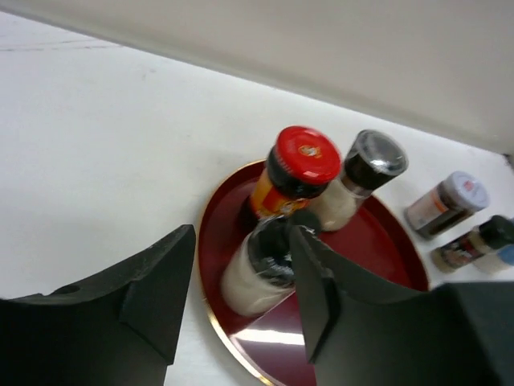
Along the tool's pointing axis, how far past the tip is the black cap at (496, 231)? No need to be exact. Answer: 0.13m
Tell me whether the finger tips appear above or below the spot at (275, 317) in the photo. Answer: above
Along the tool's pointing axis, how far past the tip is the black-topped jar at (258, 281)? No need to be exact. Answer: 0.03m
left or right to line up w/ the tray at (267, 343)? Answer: right
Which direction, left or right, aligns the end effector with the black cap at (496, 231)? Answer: right
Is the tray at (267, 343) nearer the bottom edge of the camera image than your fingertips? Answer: yes
